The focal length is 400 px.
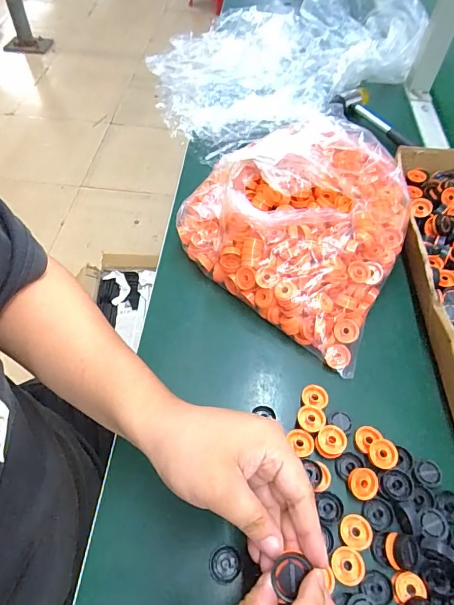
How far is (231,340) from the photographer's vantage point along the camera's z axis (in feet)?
1.489

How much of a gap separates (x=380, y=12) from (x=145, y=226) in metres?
1.061

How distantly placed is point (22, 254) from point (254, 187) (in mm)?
277

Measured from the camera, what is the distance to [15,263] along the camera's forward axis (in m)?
0.330

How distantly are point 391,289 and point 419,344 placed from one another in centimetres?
7.8

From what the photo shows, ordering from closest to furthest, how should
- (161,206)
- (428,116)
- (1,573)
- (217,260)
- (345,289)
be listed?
(1,573), (345,289), (217,260), (428,116), (161,206)

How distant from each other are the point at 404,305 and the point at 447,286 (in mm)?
52

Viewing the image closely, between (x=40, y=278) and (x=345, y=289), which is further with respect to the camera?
(x=345, y=289)

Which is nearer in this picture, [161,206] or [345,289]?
[345,289]

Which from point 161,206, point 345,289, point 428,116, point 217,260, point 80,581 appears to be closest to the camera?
point 80,581

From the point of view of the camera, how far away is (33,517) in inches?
12.04

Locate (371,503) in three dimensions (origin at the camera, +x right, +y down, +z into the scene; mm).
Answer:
(127, 177, 354)

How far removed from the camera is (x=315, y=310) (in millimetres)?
425

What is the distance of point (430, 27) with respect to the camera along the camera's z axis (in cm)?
70.9

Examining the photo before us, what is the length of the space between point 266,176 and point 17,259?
27.4cm

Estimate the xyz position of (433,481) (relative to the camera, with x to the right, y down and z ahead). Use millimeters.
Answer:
(185, 161, 362)

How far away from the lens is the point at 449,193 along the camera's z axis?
0.525 m

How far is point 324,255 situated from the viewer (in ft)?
1.439

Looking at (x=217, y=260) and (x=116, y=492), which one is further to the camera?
(x=217, y=260)

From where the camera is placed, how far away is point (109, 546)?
13.37 inches

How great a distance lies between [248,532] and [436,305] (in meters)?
0.299

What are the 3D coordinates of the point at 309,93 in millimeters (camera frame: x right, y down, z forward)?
(136, -348, 671)

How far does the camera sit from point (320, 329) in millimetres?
425
